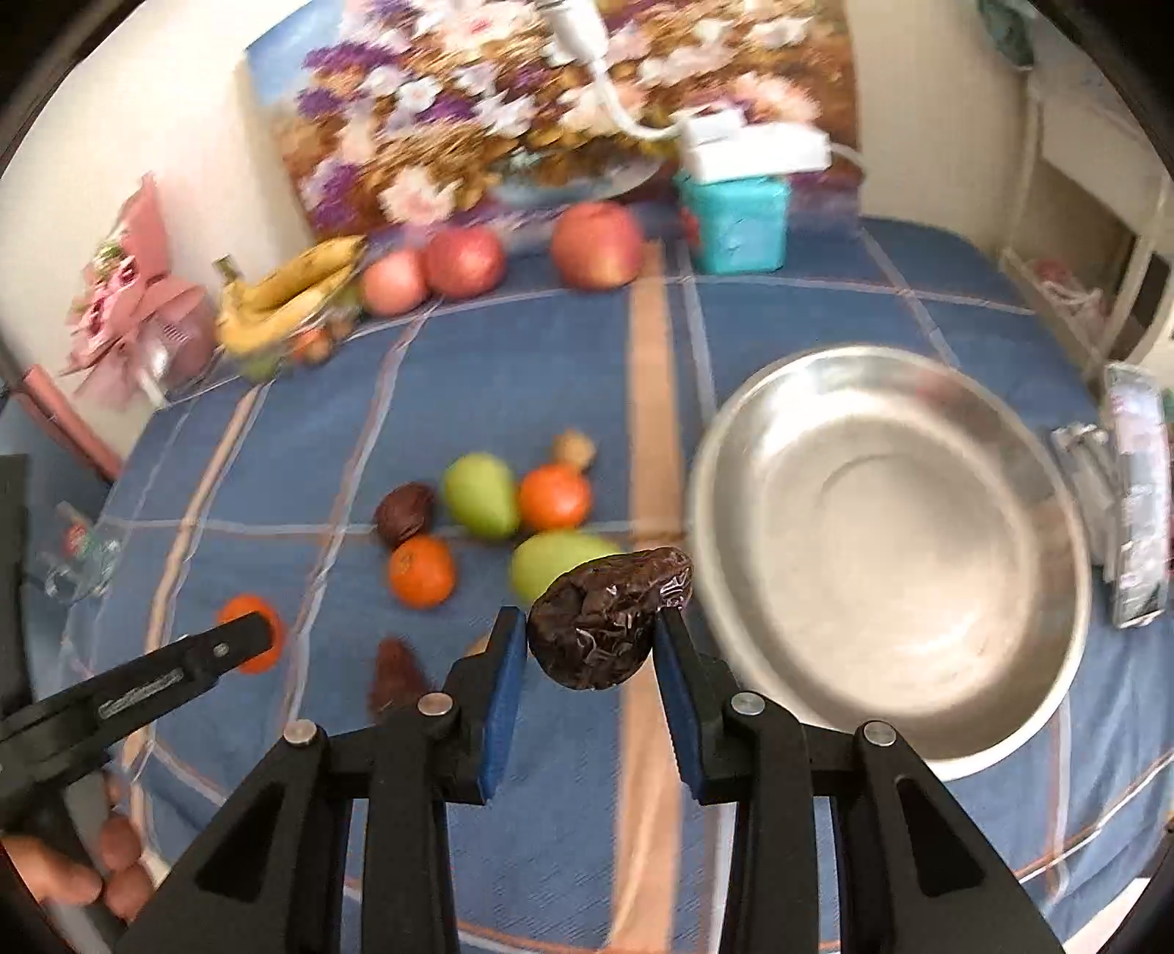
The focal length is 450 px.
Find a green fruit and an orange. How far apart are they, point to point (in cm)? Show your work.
Green fruit: pixel (478, 488), depth ~ 22.0 cm
Orange: pixel (422, 571), depth ~ 21.0 cm
Difference across the image ~ 4.9 cm
Depth difference = 22.0 - 21.0 = 1.0 cm
Total distance = sqrt(difference across the image**2 + depth difference**2) = sqrt(4.9**2 + 1.0**2) = 5.0 cm
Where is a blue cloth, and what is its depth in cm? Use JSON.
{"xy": [246, 488], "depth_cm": 31.4}
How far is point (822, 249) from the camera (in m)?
0.331
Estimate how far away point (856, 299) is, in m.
0.286
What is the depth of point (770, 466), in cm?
22.4
